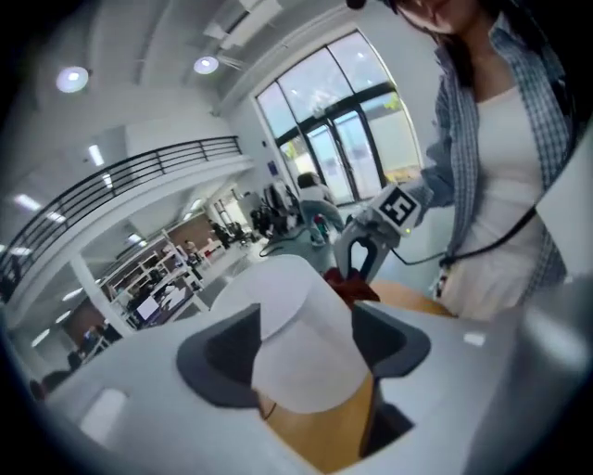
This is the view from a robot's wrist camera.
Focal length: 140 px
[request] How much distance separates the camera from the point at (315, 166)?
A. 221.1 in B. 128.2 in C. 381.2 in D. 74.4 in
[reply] B
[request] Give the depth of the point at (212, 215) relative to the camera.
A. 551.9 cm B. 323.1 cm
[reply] A
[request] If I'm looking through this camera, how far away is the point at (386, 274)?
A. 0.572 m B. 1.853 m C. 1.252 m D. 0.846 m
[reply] C
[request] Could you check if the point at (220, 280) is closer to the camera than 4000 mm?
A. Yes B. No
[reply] A
